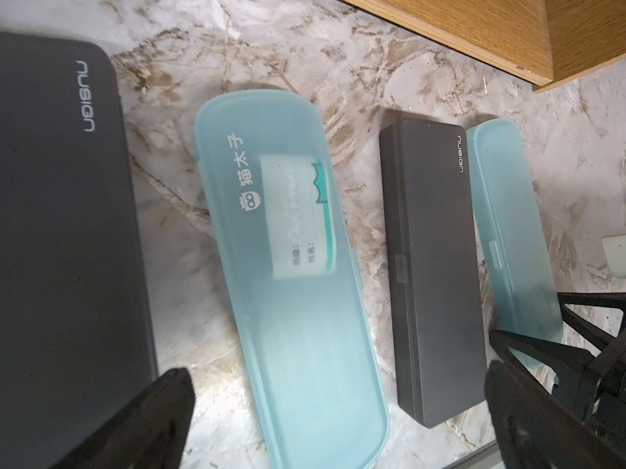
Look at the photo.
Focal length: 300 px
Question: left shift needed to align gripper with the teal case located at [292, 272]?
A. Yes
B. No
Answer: A

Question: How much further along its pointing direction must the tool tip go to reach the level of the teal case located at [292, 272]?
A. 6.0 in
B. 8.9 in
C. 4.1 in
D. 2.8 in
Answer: D

